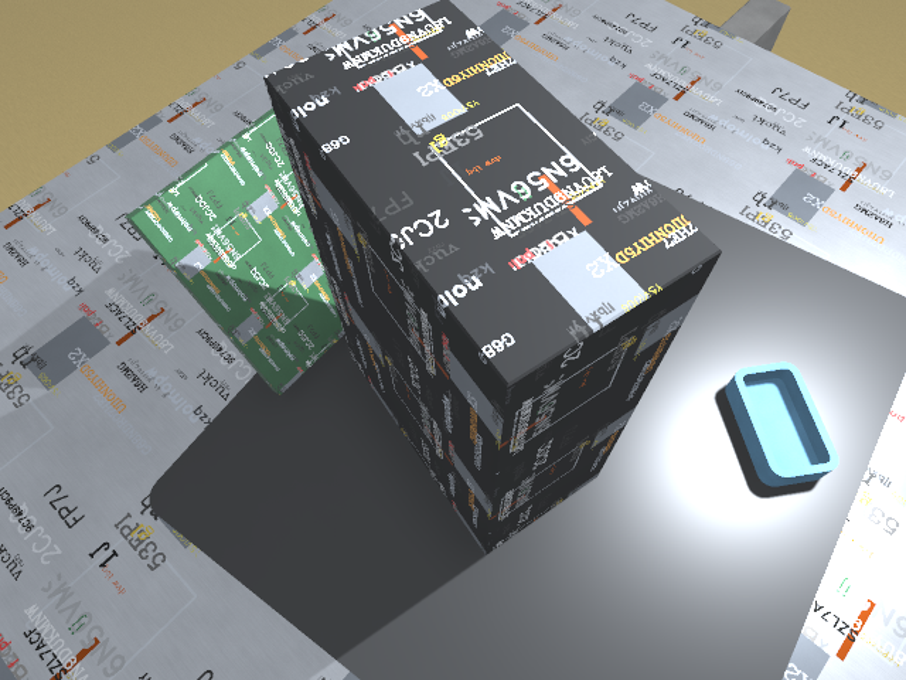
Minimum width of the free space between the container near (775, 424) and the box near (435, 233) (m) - 0.10 m
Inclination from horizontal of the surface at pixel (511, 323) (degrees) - 0 degrees
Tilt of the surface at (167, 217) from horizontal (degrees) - 59 degrees
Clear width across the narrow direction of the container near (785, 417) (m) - 0.03 m
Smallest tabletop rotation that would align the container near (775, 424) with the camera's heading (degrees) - 7 degrees
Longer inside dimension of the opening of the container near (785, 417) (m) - 0.07 m
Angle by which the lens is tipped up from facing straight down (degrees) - 29 degrees
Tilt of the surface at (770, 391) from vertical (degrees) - 90 degrees
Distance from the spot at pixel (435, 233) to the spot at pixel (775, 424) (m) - 0.32 m
